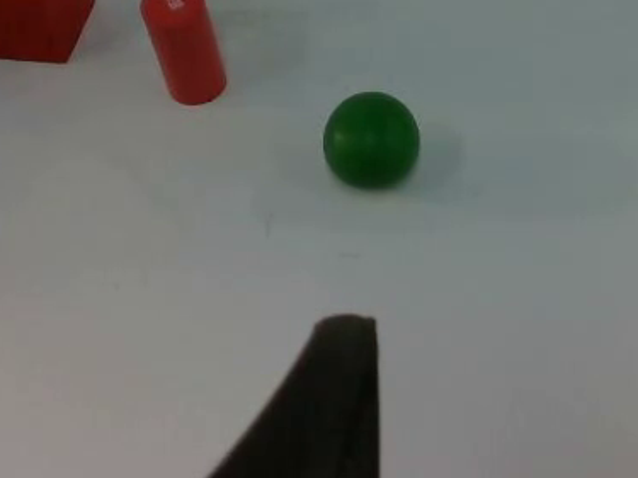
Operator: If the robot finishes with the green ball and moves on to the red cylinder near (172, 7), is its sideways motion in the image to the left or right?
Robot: Left.
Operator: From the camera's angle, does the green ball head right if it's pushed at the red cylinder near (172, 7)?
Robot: No.
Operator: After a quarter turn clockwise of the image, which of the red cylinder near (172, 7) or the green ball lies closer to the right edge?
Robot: The red cylinder.
